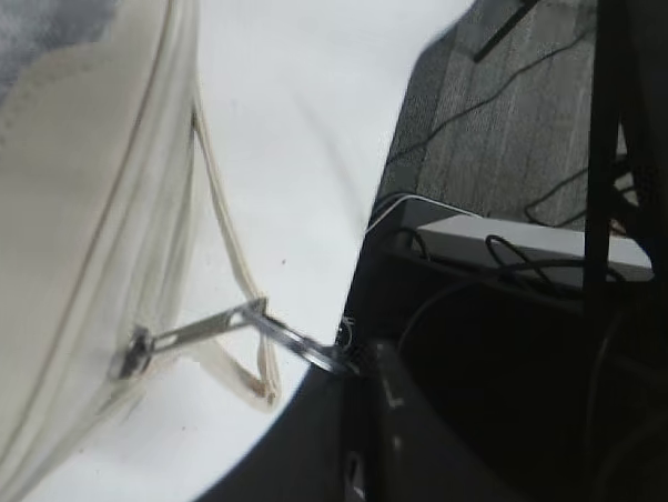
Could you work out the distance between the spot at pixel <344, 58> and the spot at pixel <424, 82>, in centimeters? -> around 89.1 cm
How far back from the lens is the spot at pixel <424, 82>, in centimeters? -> around 112.7 cm
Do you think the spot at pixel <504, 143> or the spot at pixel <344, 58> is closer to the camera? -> the spot at pixel <344, 58>
